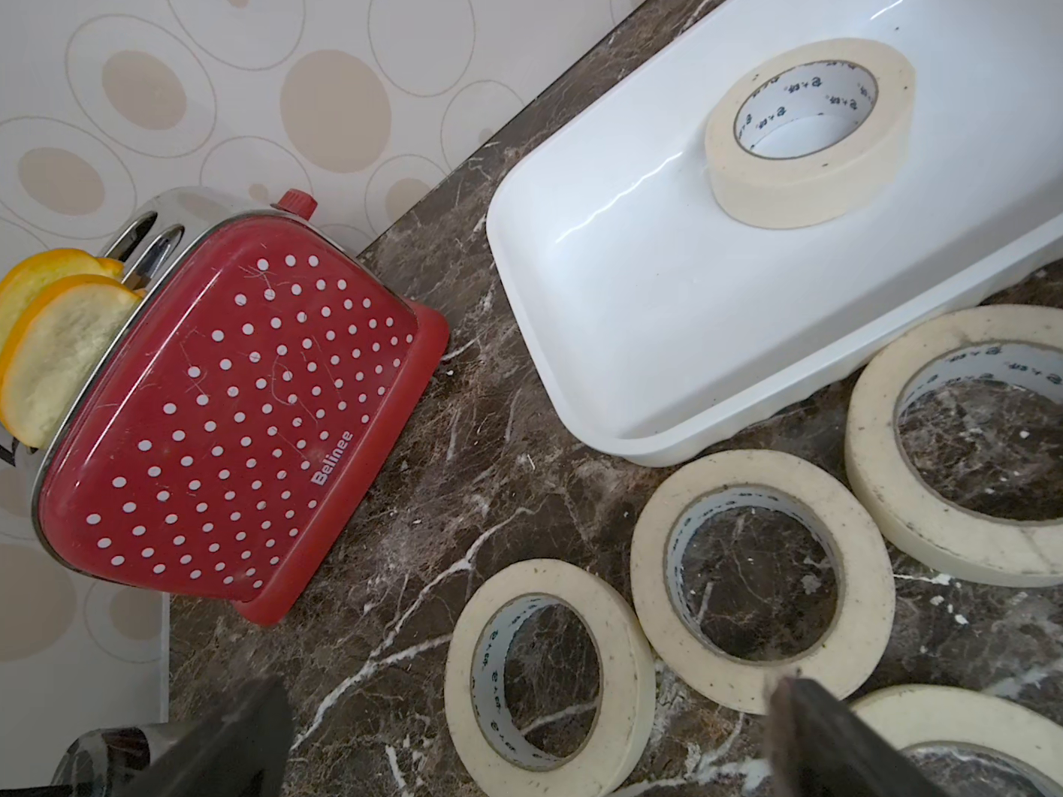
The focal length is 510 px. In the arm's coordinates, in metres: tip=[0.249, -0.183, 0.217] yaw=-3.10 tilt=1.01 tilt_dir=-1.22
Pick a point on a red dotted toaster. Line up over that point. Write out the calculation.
Red dotted toaster: pixel (234, 436)
Where the gripper would land: (694, 696)
Error right in the picture ≈ -0.253 m
Error up in the picture ≈ 0.140 m
Picture right, in the arm's axes = (cos(yaw), sin(yaw)) = (cos(-3.10), sin(-3.10)) = (-0.999, -0.042)
Picture up, in the arm's axes = (-sin(yaw), cos(yaw)) = (0.042, -0.999)
Move = error right × picture right + error up × picture up = -0.253 × (-0.999, -0.042) + 0.140 × (0.042, -0.999) = (0.259, -0.129) m
New position = tip + move = (0.249, -0.183) + (0.259, -0.129) = (0.508, -0.312) m
Distance to move = √(0.259² + (-0.129)²) = 0.289 m
Already lined up (within 0.02 m)? 0.289 ≥ 0.02, so no
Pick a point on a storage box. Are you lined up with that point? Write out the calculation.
Storage box: pixel (633, 279)
Where the gripper would land: (694, 696)
Error right in the picture ≈ -0.011 m
Error up in the picture ≈ 0.259 m
Picture right, in the arm's axes = (cos(yaw), sin(yaw)) = (cos(-3.10), sin(-3.10)) = (-0.999, -0.042)
Picture up, in the arm's axes = (-sin(yaw), cos(yaw)) = (0.042, -0.999)
Move = error right × picture right + error up × picture up = -0.011 × (-0.999, -0.042) + 0.259 × (0.042, -0.999) = (0.022, -0.258) m
New position = tip + move = (0.249, -0.183) + (0.022, -0.258) = (0.271, -0.441) m
Distance to move = √(0.022² + (-0.258)²) = 0.259 m
Lined up (within 0.02 m)? 0.259 ≥ 0.02, so no
